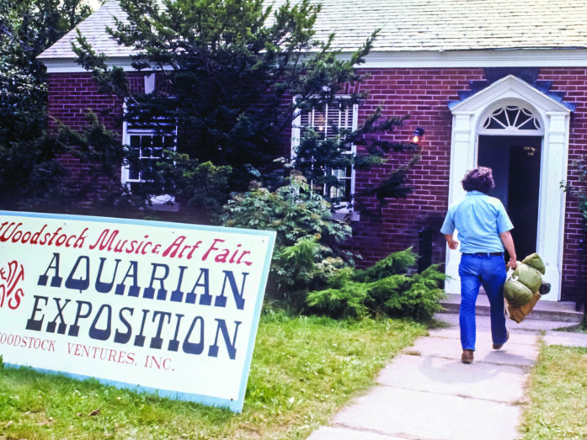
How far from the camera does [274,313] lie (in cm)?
774

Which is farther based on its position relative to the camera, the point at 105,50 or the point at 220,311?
the point at 105,50

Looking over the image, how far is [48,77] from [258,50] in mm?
5463

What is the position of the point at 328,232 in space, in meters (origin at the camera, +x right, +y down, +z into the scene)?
(0.44, 0.16, 9.03)

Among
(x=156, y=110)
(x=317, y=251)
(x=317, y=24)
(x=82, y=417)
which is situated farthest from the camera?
(x=317, y=24)

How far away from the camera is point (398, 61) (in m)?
10.6

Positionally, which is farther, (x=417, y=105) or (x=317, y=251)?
(x=417, y=105)

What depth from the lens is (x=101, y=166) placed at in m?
9.90

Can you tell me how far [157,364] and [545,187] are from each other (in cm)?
675

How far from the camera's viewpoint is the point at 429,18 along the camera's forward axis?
36.9 feet

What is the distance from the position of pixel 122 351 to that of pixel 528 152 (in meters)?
8.59

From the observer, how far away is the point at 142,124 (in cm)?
994

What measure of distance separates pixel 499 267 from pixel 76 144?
6.45 meters

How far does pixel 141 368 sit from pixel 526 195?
27.9 feet

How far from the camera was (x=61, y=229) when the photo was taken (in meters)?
5.42

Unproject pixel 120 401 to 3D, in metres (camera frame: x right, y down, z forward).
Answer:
(-1.06, 1.12, 4.49)

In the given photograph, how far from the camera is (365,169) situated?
34.4 ft

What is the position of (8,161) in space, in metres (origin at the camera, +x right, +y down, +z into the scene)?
(-3.80, -0.78, 9.85)

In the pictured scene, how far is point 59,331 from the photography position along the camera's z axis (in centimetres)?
509

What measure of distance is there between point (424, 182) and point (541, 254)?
1932mm

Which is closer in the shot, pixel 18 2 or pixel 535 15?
pixel 535 15

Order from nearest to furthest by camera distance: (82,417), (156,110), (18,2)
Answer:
(82,417), (156,110), (18,2)

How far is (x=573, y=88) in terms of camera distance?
971cm
